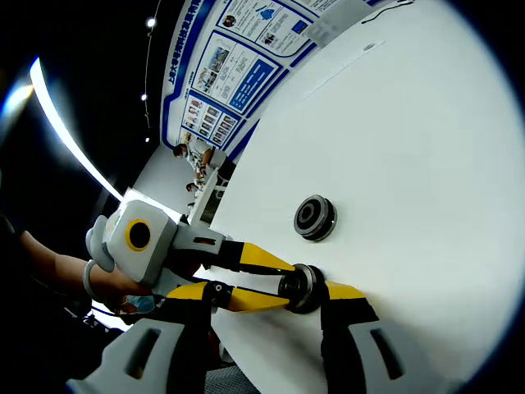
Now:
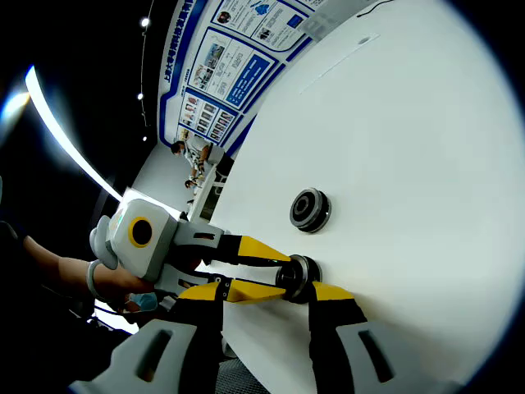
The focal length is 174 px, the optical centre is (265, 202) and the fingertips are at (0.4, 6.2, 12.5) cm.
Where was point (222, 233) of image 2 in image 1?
[224, 239]
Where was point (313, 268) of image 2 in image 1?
[318, 277]
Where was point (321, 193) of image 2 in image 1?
[327, 200]
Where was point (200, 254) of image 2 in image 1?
[200, 260]
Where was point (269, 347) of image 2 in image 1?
[269, 356]
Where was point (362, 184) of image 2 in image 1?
[370, 192]
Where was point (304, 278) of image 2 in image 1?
[308, 288]
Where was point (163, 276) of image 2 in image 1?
[161, 280]
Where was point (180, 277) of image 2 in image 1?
[178, 283]
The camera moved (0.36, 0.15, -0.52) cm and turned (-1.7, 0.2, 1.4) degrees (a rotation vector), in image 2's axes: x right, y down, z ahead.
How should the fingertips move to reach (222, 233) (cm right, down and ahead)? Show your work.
Same point in image 1: (224, 239)
Lens distortion: small
Corrected for the turn = (224, 239) rotated by (1.7, -0.2, -1.4) degrees = (224, 235)
Shift in x = 224 - 222 = 2 px, too small to triangulate
Depth ≈ 16.7 cm
Right of the camera ≈ -4.3 cm
Down from the camera ≈ 3.0 cm
From the fingertips = (right, down, depth) - fingertips = (-4.3, 3.0, 16.7) - (0.4, 6.2, 12.5) = (-4.7, -3.2, 4.2) cm
Would closing now pinch that exact spot? no
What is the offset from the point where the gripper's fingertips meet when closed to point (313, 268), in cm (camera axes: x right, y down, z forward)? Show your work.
Same point in image 1: (318, 277)
Lens distortion: small
Corrected for the turn = (318, 277) rotated by (1.7, -0.2, -1.4) degrees = (318, 270)
Shift in x = 318 - 313 = 5 px, too small to triangulate
Depth ≈ 13.1 cm
Right of the camera ≈ 3.9 cm
Down from the camera ≈ 5.3 cm
From the fingertips = (right, down, depth) - fingertips = (3.9, 5.3, 13.1) - (0.4, 6.2, 12.5) = (3.5, -0.9, 0.6) cm
Would closing now pinch that exact spot? maybe
